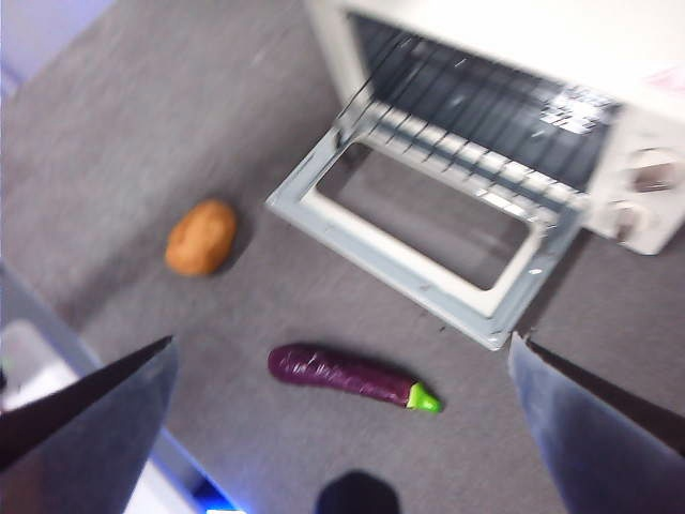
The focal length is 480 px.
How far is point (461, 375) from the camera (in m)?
0.466
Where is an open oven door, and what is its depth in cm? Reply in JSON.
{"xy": [376, 251], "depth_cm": 48.8}
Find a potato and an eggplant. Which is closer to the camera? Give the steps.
Potato: at (201, 237), depth ≈ 53.6 cm
Eggplant: at (348, 375), depth ≈ 44.7 cm
Compare the depths: 44.7 < 53.6
Closer: eggplant
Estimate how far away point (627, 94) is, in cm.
32.0
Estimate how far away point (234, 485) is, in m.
0.463
